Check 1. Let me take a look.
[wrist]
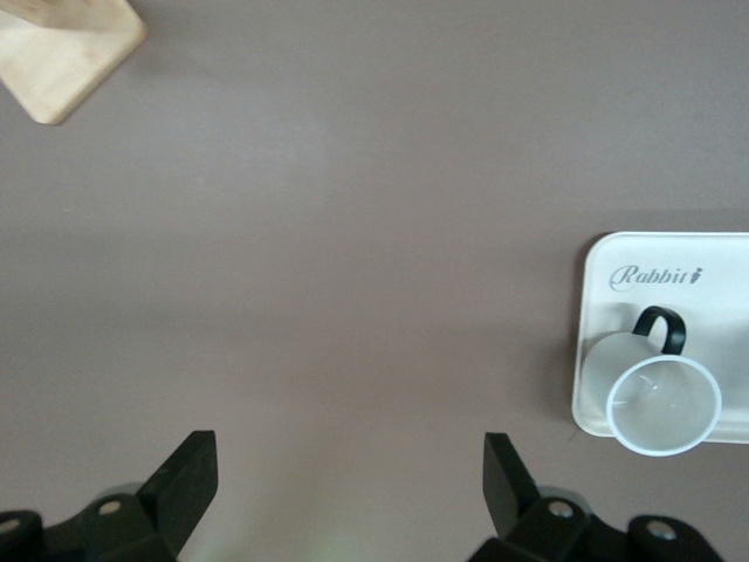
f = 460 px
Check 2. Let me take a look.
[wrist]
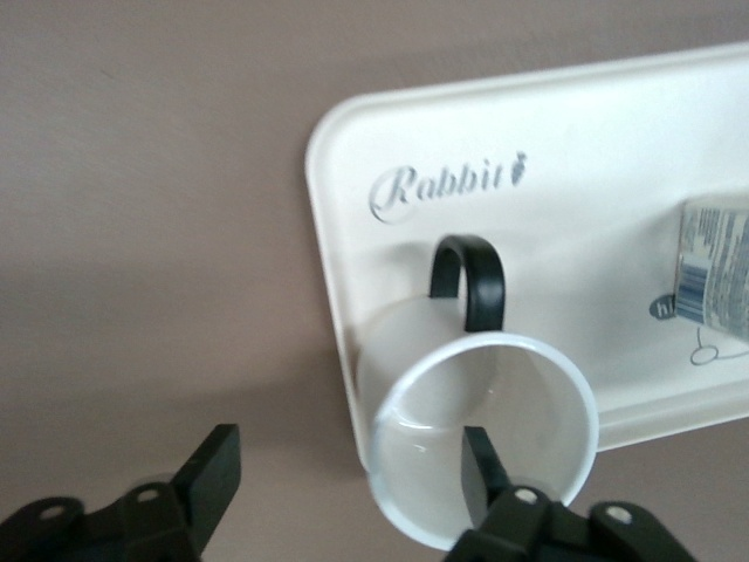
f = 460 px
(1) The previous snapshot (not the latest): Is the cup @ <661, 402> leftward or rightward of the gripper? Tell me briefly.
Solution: Measured against the claw, the cup @ <661, 402> lies right.
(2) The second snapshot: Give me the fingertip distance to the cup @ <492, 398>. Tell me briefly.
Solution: From the end effector fingertips to the cup @ <492, 398> it is 12.4 centimeters.
